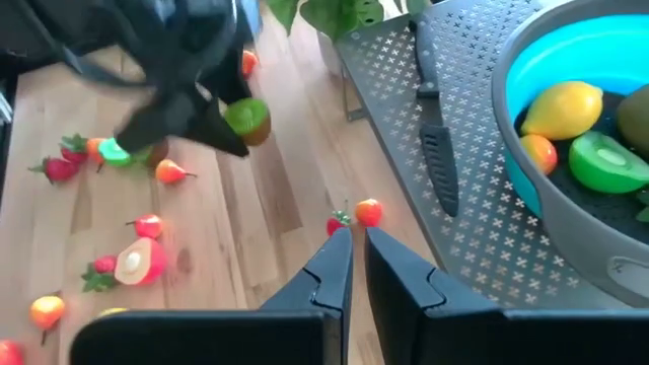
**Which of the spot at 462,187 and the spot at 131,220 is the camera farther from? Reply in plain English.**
Farther: the spot at 131,220

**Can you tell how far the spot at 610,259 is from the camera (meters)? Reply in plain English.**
The depth is 0.153 m.

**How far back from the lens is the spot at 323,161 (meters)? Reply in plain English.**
The depth is 0.440 m.

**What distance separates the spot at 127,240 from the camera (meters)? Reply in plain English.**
Depth: 0.420 m.

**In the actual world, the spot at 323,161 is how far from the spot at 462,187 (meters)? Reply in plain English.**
Straight line: 0.216 m.

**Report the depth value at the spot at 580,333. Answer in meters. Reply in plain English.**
About 0.034 m.

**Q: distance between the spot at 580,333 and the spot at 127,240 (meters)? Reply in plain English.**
~0.486 m

